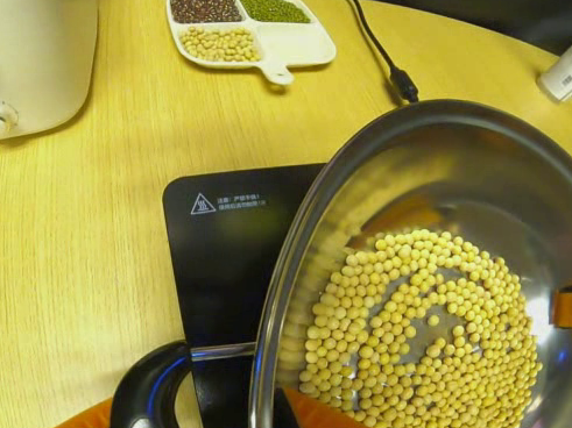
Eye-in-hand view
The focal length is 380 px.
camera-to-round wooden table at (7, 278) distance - 17.4 cm
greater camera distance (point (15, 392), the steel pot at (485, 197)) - the steel pot at (485, 197)
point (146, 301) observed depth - 19.3 cm
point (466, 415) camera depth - 18.0 cm
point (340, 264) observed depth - 18.8 cm
